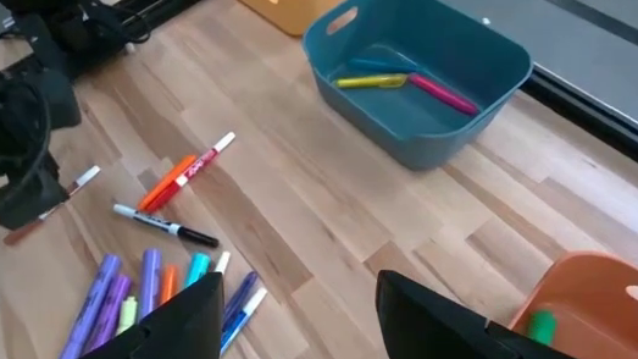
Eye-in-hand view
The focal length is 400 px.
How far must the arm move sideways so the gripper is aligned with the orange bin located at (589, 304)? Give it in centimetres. 25.5 cm right
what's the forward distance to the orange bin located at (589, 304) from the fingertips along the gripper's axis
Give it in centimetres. Around 18.2 cm
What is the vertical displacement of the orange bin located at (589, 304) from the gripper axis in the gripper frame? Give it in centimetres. 12.3 cm down
